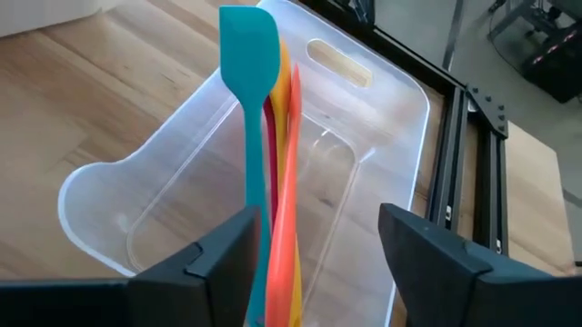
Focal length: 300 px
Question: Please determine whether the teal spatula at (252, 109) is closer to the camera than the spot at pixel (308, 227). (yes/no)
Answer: Yes

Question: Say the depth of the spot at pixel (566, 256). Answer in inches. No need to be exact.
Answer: Roughly 13 inches from the viewpoint.

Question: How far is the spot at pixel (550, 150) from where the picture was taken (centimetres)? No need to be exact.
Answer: I'd estimate 42 centimetres.

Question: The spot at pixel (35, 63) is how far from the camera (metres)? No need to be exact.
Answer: About 0.21 metres.

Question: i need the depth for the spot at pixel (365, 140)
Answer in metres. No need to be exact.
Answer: The depth is 0.29 metres.

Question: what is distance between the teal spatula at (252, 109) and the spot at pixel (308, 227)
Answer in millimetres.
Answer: 101 millimetres or so.

